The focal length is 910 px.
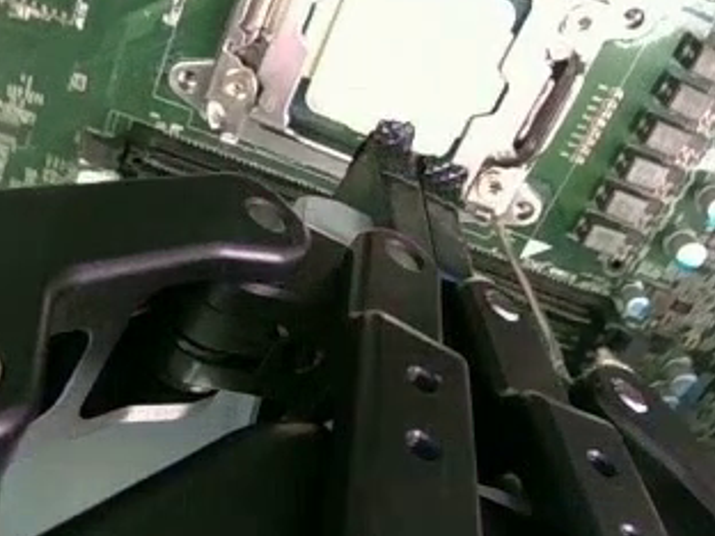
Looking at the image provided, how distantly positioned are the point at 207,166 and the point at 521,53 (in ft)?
0.272

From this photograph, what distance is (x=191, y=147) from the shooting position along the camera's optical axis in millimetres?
232

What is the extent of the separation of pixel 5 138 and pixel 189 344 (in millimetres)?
152

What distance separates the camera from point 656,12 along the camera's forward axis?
8.54 inches

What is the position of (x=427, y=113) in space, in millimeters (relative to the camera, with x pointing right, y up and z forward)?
(17, 38, 222)

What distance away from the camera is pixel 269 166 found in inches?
9.29

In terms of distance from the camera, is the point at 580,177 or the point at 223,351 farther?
the point at 580,177

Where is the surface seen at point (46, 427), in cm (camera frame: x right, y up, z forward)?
(-3.1, -1.6, 9.1)

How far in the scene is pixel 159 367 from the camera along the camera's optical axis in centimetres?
10.7

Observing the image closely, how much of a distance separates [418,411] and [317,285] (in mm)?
31

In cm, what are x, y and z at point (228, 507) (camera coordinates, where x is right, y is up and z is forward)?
(-1.1, -2.0, 7.5)

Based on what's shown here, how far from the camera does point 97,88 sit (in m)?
0.226

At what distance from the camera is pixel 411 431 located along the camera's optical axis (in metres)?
0.084

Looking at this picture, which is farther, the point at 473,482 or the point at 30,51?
the point at 30,51

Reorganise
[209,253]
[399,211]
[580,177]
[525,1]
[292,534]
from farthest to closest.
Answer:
1. [580,177]
2. [525,1]
3. [399,211]
4. [209,253]
5. [292,534]

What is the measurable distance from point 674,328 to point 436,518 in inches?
8.19

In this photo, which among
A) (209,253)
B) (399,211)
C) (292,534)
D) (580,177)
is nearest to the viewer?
(292,534)

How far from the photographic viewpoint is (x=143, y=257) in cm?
9.3

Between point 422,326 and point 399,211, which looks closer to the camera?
point 422,326

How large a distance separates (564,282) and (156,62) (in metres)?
0.125

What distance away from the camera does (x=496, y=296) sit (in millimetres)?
126

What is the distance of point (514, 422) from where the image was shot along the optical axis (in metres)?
0.100

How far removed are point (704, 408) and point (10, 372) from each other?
0.249 meters
